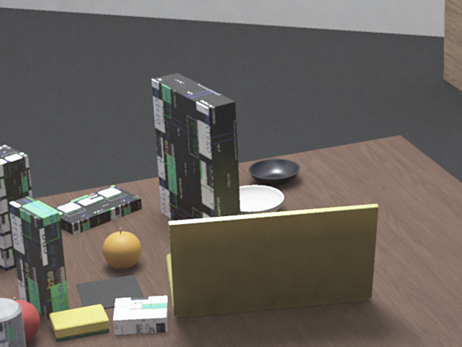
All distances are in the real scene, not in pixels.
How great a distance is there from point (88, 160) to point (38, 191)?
0.282m

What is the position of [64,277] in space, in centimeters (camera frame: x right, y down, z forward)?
(-27.2, 16.9, 232.1)

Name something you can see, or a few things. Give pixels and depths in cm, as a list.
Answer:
- sponge (79, 323): 225.9 cm
- laptop (272, 260): 224.7 cm

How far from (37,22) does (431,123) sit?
217.7 centimetres

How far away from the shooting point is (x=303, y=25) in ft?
20.260

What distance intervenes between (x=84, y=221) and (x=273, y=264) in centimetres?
50.9

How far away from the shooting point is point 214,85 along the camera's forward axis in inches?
217.72

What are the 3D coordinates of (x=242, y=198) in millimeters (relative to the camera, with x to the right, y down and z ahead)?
(21, 47, 2708)

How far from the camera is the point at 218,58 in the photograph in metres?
5.833

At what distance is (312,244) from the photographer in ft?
7.331

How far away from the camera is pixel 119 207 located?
2.677 metres

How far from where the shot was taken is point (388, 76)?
18.160ft

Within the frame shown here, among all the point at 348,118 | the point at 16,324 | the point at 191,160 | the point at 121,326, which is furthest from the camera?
the point at 348,118

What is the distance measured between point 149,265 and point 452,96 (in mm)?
2996

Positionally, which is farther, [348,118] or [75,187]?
[348,118]

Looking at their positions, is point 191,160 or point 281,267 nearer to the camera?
point 281,267

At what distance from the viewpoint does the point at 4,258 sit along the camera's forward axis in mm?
2487

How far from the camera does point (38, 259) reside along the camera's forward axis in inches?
90.30
